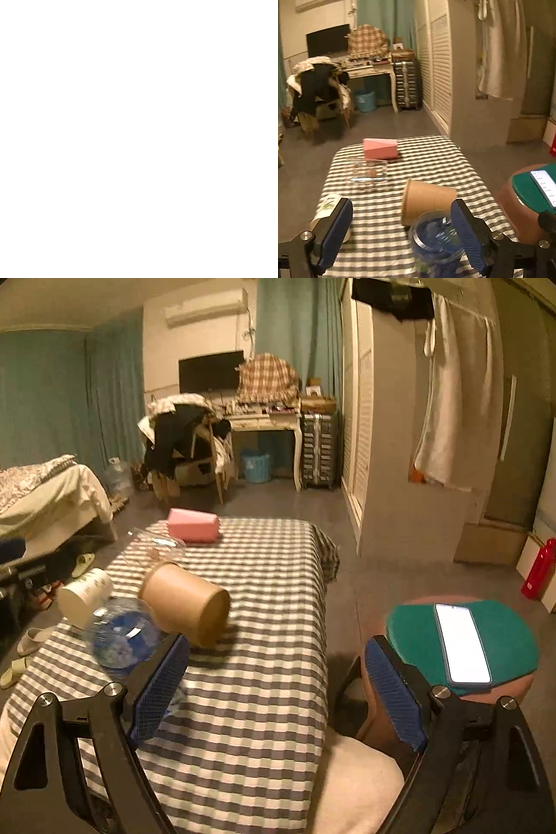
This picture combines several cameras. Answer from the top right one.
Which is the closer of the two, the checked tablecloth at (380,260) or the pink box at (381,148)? checked tablecloth
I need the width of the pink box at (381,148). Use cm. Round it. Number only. 6
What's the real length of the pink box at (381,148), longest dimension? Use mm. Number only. 97
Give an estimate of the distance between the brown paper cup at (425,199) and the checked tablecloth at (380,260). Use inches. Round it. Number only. 5
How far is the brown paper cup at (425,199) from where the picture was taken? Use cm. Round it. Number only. 27
